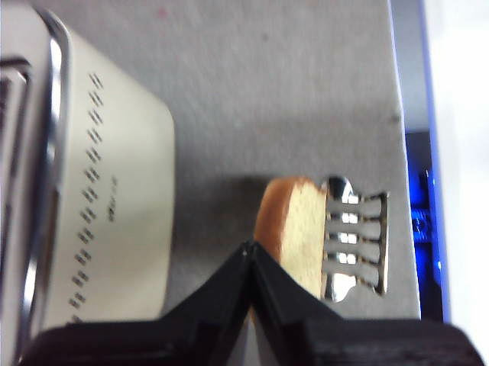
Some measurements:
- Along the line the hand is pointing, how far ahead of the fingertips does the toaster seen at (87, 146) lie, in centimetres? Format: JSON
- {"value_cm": 11.5}
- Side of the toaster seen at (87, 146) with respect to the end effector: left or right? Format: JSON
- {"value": "left"}
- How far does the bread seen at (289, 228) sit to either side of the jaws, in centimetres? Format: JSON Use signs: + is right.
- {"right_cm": 2.3}
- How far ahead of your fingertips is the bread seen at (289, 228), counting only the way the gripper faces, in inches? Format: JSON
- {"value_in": 3.3}
